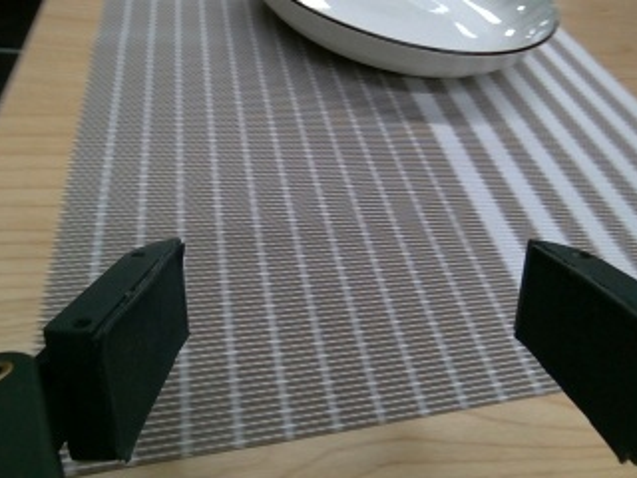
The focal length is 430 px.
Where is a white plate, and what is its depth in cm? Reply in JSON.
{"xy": [397, 44], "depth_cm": 18.5}
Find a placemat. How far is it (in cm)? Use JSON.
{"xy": [357, 186], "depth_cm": 17.1}
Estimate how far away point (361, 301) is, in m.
0.139
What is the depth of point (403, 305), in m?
0.140
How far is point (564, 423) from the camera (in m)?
0.126
